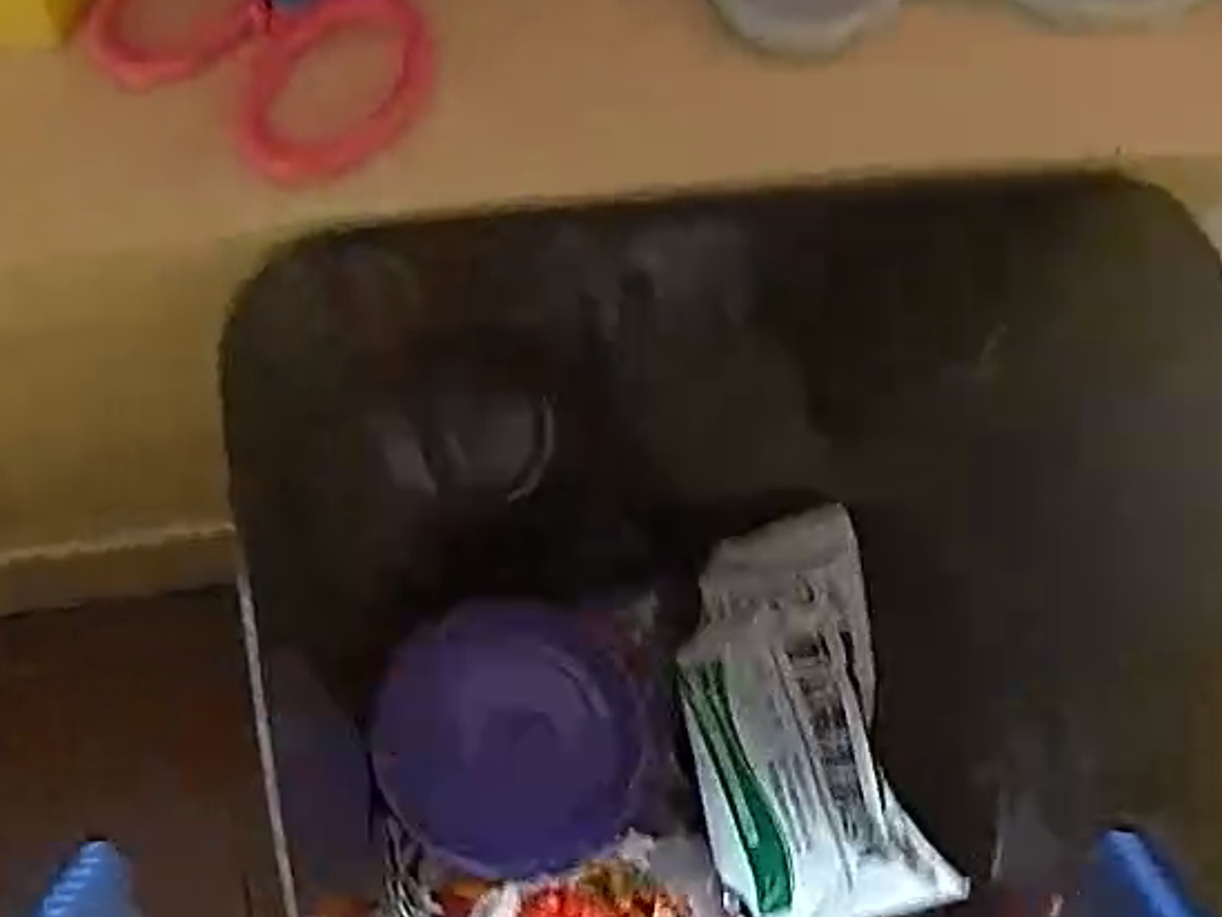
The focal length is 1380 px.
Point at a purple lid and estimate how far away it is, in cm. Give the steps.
Pixel: (508, 735)
Opposite edges: (430, 623), (588, 860)
Size in the image = √((588 − 430)² + (860 − 623)²) = 285 px
Physical size ≈ 8.2 cm
Depth = focal length × physical size / size in the image = 1380 × 8.2 / 285 = 39.7 cm
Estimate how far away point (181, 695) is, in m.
0.417
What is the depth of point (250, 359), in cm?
21.8
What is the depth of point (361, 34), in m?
0.233
